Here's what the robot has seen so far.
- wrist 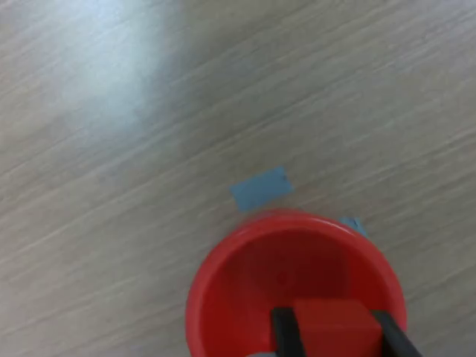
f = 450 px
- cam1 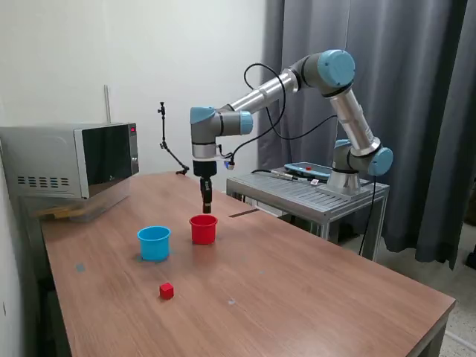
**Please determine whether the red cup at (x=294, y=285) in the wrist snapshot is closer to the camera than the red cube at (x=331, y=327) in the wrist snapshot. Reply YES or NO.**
NO

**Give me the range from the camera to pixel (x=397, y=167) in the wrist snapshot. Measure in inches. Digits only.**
10.4

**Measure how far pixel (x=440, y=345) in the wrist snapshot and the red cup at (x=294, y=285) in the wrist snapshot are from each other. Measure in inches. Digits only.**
3.8

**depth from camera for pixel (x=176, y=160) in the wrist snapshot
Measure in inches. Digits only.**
10.5

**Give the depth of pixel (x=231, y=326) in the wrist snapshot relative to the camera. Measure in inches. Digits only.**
9.4

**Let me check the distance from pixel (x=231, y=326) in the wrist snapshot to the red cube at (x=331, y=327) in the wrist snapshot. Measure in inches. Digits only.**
4.4

